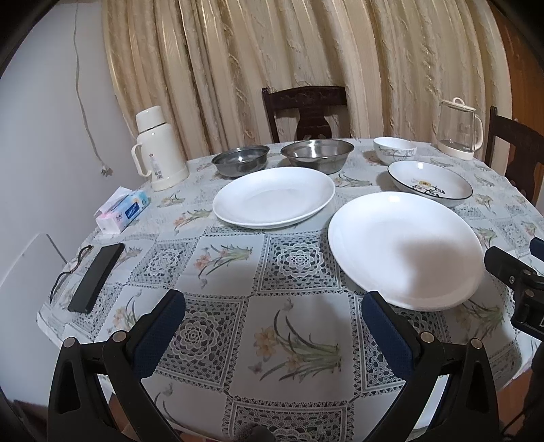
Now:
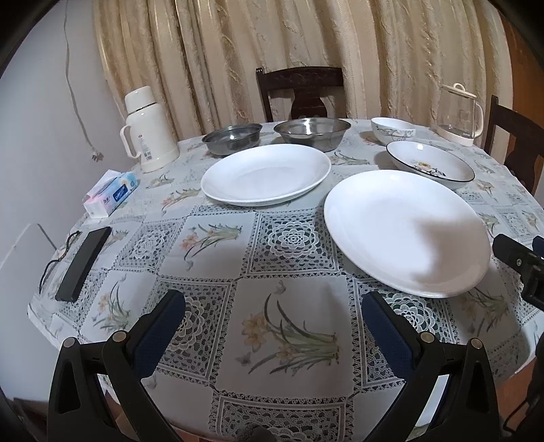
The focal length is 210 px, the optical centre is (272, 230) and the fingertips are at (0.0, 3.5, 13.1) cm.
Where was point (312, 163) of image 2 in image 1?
[318, 187]
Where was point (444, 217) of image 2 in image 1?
[442, 235]
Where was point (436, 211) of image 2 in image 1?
[433, 230]
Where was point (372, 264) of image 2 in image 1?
[372, 282]
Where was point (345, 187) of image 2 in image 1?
[348, 210]
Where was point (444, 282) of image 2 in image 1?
[440, 296]
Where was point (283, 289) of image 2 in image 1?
[291, 305]
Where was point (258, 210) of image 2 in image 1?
[267, 233]
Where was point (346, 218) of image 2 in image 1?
[348, 240]
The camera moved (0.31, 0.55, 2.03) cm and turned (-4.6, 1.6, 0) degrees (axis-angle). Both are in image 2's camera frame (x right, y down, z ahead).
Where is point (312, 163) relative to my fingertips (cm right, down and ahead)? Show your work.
Match in image 1: (318, 187)
Lens distortion: small
With the camera's turn undone = (318, 187) rotated by (4.6, -1.6, 0) degrees = (313, 169)
Disparity in y = 169 − 163 = 6 px, too small to triangulate
Depth by eye ≈ 33.0 cm
Right of the camera ≈ 6.7 cm
Down from the camera ≈ -11.0 cm
Offset = (right, down, depth) − fingertips = (6.7, -11.0, 33.0) − (0.0, 3.5, 13.1) = (6.7, -14.5, 19.9) cm
If I closed now, would that point be between the fingertips? no
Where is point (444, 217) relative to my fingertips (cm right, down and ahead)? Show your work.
Match in image 1: (442, 235)
Lens distortion: too large to triangulate
Depth by eye ≈ 20.0 cm
Right of the camera ≈ 22.0 cm
Down from the camera ≈ -1.6 cm
Offset = (right, down, depth) − fingertips = (22.0, -1.6, 20.0) − (0.0, 3.5, 13.1) = (22.0, -5.1, 6.9) cm
If I closed now, would that point be between the fingertips? no
